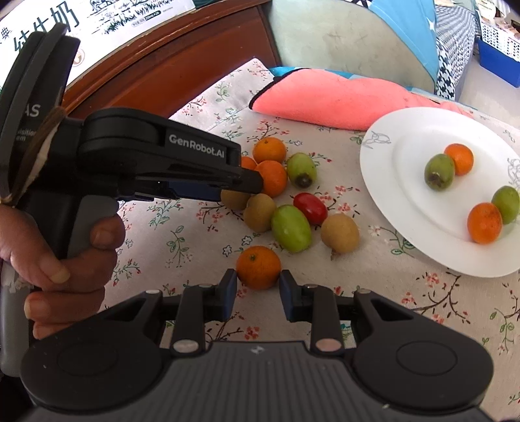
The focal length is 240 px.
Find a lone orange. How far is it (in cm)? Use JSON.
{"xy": [258, 266], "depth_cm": 14.0}
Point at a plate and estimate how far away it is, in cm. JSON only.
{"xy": [406, 136], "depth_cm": 20.5}
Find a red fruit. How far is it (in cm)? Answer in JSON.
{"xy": [310, 208], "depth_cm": 18.4}
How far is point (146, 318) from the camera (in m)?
0.07
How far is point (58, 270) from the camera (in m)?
0.08
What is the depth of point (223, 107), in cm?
35.1
